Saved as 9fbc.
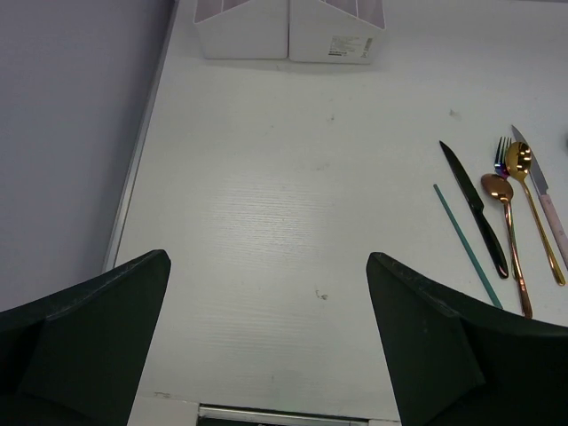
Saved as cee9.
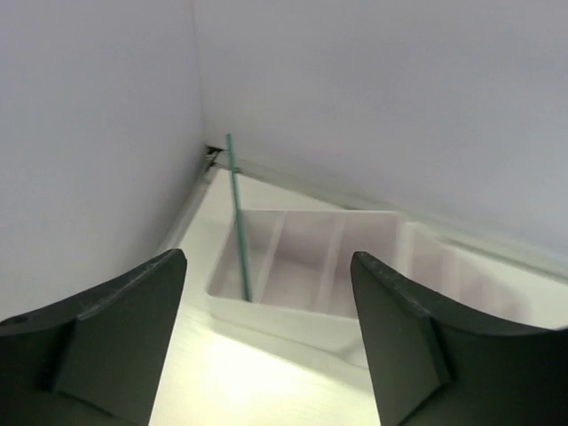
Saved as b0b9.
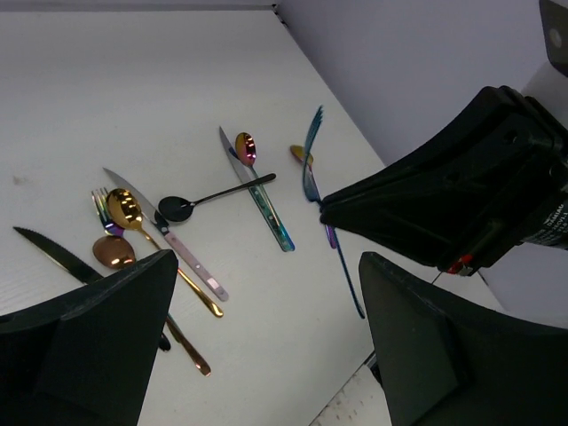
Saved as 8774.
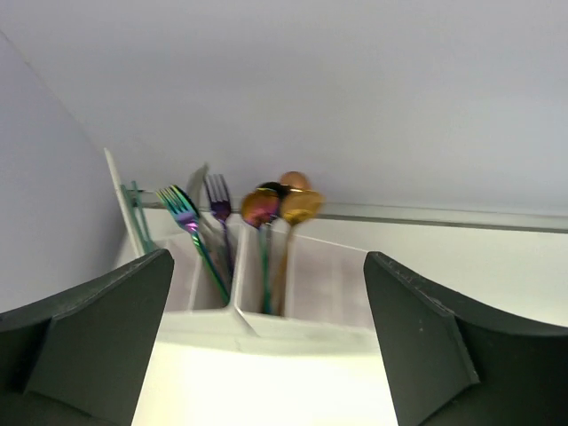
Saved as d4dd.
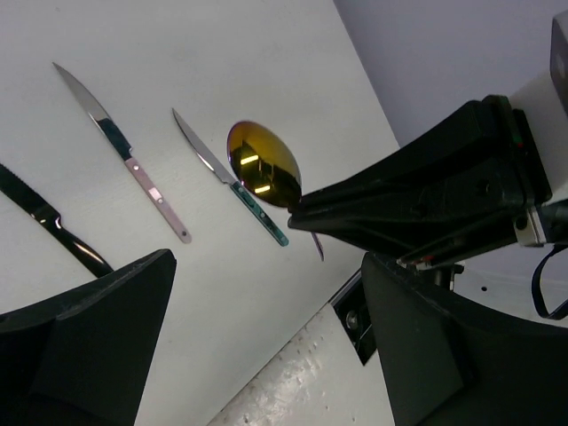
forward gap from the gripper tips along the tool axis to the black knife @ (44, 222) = 12 cm
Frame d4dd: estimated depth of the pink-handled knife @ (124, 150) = 38 cm
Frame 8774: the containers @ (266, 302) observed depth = 39 cm
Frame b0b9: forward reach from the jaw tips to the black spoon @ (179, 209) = 22 cm
